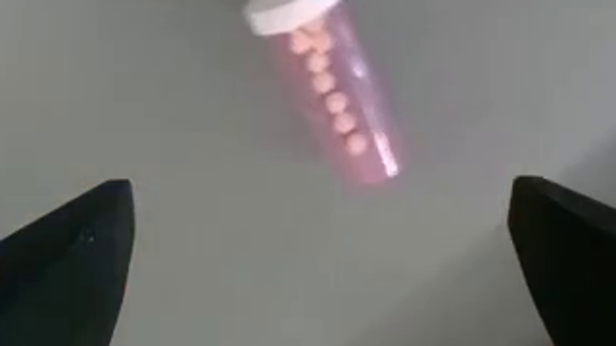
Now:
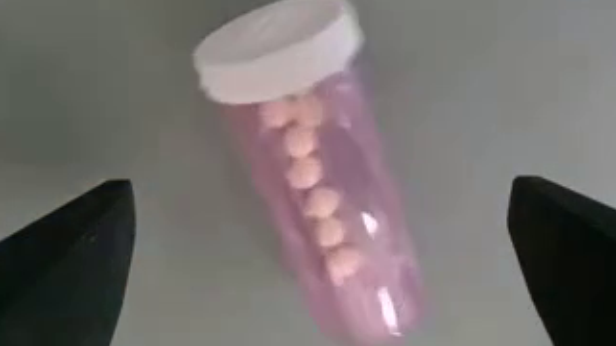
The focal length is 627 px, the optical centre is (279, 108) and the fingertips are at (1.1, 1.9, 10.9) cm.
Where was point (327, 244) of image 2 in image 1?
[341, 130]
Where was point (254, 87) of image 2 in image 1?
[278, 24]
